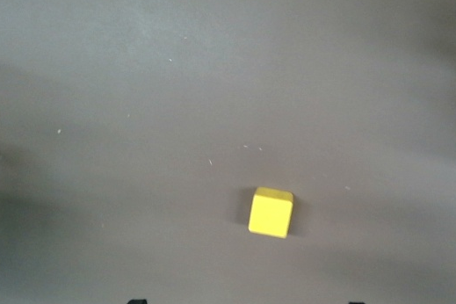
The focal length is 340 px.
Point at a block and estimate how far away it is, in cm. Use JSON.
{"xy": [272, 205], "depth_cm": 43.6}
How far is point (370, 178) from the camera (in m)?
0.467
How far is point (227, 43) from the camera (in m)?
0.438
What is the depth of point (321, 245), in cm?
49.4
